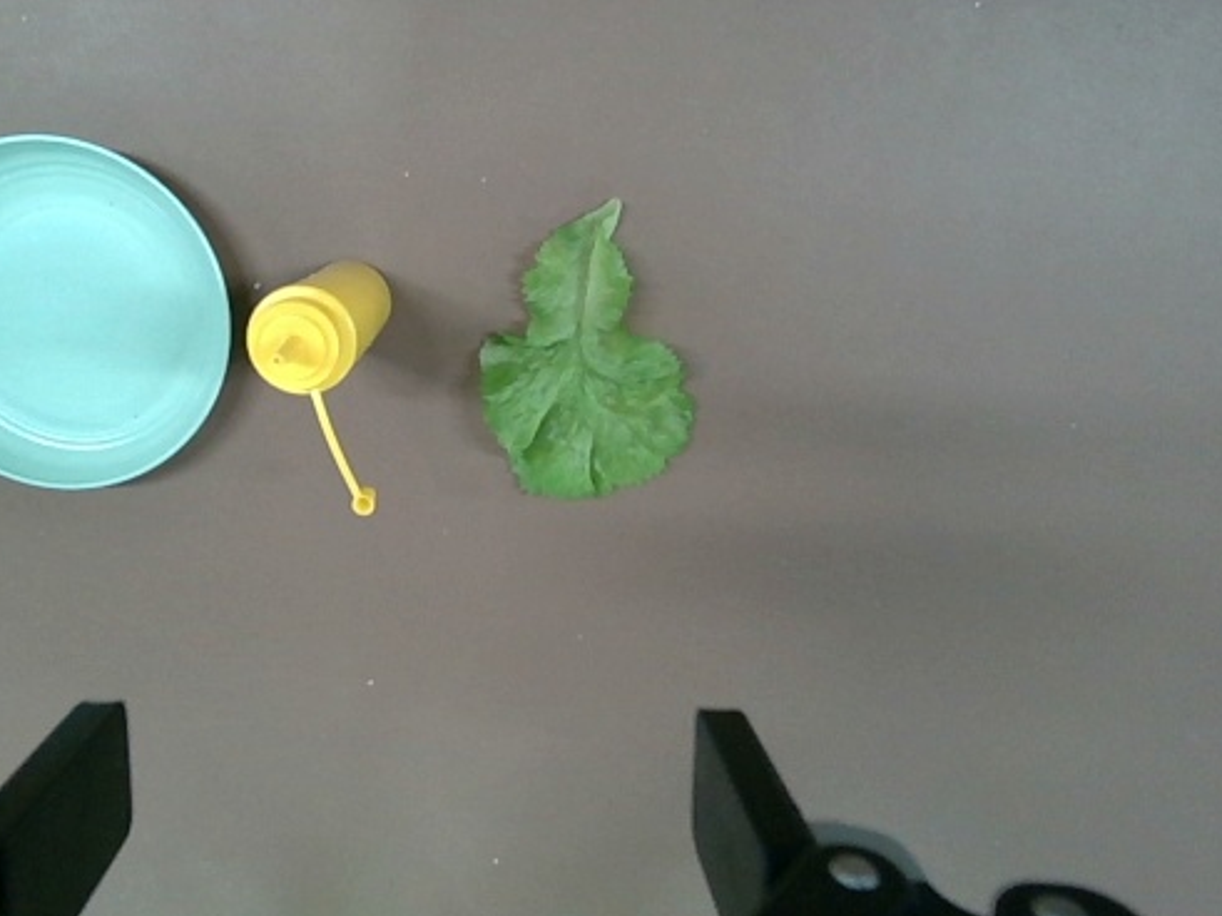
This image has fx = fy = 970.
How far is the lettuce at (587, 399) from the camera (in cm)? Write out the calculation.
Physical size ≈ 14.4 cm
Endpoints: (533, 259), (622, 489)
Apparent size = √((622 - 533)² + (489 - 259)²) = 247 px
Distance from the camera = focal length · physical size / apparent size = 970 · 14.4 / 247 = 56.6 cm
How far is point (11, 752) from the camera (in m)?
0.620
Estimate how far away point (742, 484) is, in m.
0.568
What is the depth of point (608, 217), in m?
0.532
